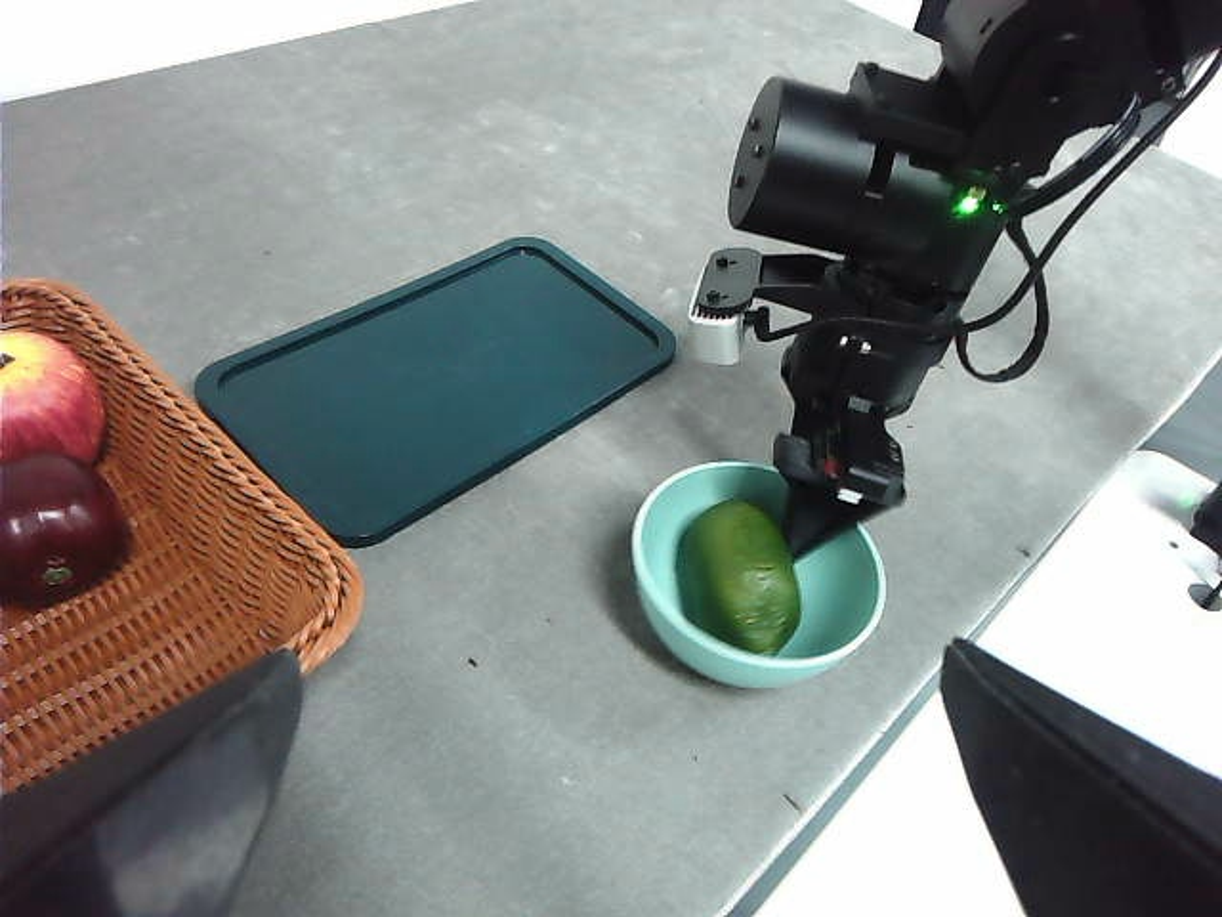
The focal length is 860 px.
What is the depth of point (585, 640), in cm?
43.3
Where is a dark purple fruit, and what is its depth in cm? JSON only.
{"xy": [58, 537], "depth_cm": 37.0}
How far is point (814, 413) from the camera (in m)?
0.43
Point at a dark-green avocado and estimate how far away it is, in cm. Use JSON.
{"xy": [739, 575], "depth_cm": 40.8}
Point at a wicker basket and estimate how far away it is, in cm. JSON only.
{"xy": [212, 575], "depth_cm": 41.4}
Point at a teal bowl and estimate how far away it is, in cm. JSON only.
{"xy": [650, 558], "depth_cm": 44.1}
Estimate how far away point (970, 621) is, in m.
0.47
